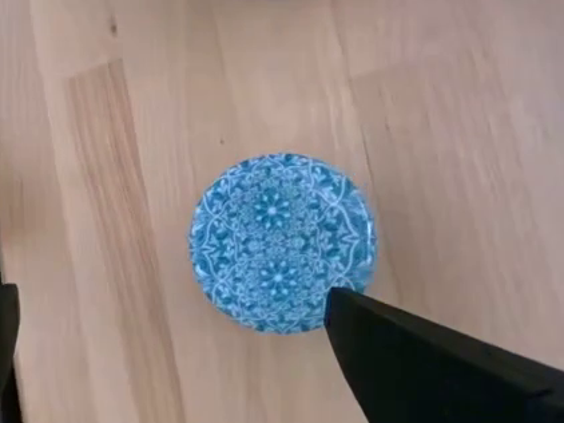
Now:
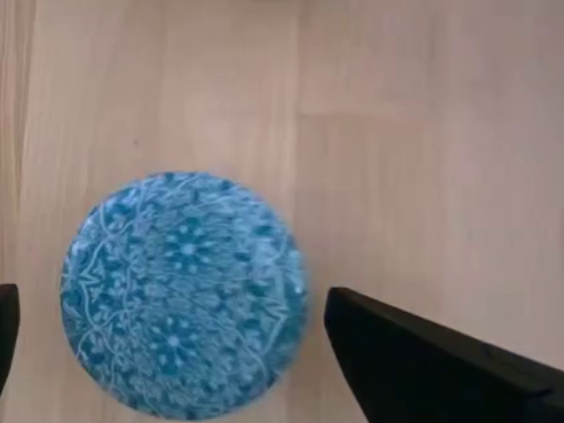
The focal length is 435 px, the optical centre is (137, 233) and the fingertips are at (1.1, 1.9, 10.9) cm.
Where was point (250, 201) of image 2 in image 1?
[309, 164]
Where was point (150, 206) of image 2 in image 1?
[237, 188]
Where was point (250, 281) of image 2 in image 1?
[323, 222]
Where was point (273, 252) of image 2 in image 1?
[335, 196]
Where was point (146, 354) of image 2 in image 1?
[260, 290]
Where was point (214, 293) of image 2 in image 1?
[299, 237]
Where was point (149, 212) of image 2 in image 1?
[237, 192]
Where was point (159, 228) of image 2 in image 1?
[248, 201]
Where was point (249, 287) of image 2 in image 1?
[324, 226]
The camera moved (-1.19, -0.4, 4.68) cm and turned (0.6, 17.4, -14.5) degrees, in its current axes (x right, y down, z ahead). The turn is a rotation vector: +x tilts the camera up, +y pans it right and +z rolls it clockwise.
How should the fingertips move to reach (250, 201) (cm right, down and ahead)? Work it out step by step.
Match in image 1: (309, 164)
Lens distortion: small
Corrected for the turn = (309, 164) rotated by (-0.6, -17.4, 14.5) degrees = (180, 199)
Shift in x = 180 - 250 = -70 px
Pixels from centre = 180 - 137 = 43 px
Depth = (focal length * move right - pixels from centre * move ahead) / shift = (435 * (-1.19) - 43 * 4.68) / (-70) = (-517.65 - 201.24) / (-70) = -718.89 / (-70) = 10.3 cm
Right of the camera = (x - centre x) * depth / focal length = (250 - 137) * 10.3 / 435 = 2.7 cm
Down from the camera = (y - centre y) * depth / focal length = (201 - 233) * 10.3 / 435 = -0.8 cm
From the fingertips = (right, down, depth) - fingertips = (2.7, -0.8, 10.3) - (1.1, 1.9, 10.9) = (1.6, -2.7, -0.6) cm
Would closing now pinch that exact spot? no
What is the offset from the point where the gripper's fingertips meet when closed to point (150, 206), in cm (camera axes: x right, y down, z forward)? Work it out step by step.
Match in image 1: (237, 188)
Lens distortion: small
Corrected for the turn = (237, 188) rotated by (-0.6, -17.4, 14.5) degrees = (112, 203)
Shift in x = 112 - 150 = -38 px
Pixels from centre = 112 - 137 = -25 px
Depth = (focal length * move right - pixels from centre * move ahead) / shift = (435 * (-1.19) - (-25) * 4.68) / (-38) = (-517.65 - (-117)) / (-38) = -400.65 / (-38) = 10.5 cm
Right of the camera = (x - centre x) * depth / focal length = (150 - 137) * 10.5 / 435 = 0.3 cm
Down from the camera = (y - centre y) * depth / focal length = (206 - 233) * 10.5 / 435 = -0.7 cm
From the fingertips = (right, down, depth) - fingertips = (0.3, -0.7, 10.5) - (1.1, 1.9, 10.9) = (-0.8, -2.6, -0.4) cm
Would closing now pinch that exact spot? no
